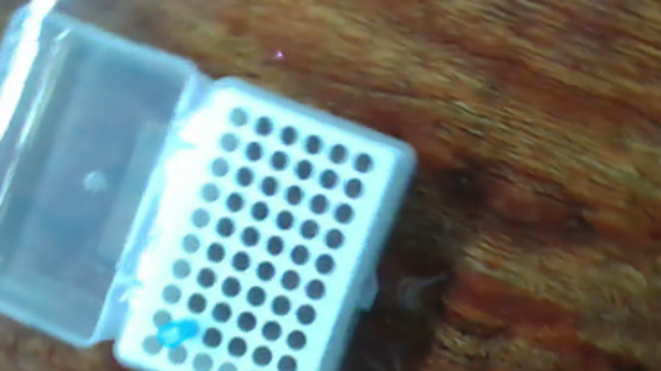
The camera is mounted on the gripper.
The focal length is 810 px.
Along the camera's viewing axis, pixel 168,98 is 0.383 metres out.
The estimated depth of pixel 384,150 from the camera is 0.315 metres.
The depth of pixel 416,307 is 0.367 metres.
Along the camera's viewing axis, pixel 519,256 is 0.362 metres out.
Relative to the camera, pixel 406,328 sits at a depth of 0.367 metres.
